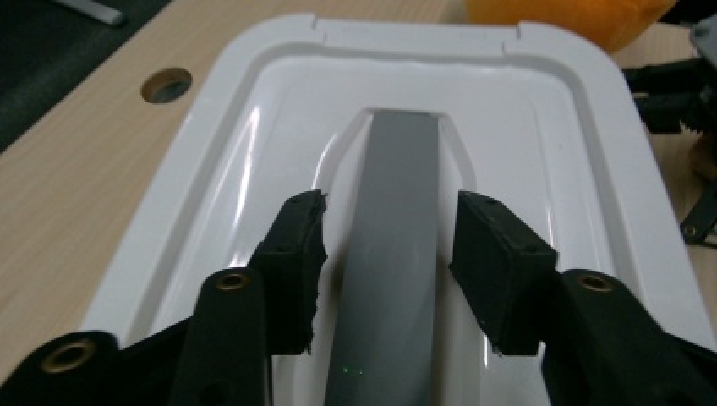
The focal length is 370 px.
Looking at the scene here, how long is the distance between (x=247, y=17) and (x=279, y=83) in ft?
0.929

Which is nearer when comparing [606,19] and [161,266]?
[161,266]

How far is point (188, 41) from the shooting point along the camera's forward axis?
0.383m

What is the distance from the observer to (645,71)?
22.8cm

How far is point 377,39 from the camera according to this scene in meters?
0.170

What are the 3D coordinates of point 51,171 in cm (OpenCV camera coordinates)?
(-25.6, -2.6, 30.5)

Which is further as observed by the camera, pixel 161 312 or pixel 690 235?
pixel 690 235

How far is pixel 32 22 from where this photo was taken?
150.0 centimetres

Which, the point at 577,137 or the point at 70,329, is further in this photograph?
the point at 70,329

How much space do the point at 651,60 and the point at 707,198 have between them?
0.646 ft

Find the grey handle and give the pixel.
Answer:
[398,246]

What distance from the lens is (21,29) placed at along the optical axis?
4.859 ft

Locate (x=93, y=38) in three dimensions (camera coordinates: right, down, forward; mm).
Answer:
(-1035, -646, 1429)

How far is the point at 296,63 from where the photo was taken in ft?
0.571

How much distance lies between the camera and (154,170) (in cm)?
29.9

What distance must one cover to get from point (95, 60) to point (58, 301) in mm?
1478

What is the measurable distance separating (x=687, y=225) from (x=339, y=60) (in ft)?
0.724

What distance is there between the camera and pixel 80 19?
149.7 cm
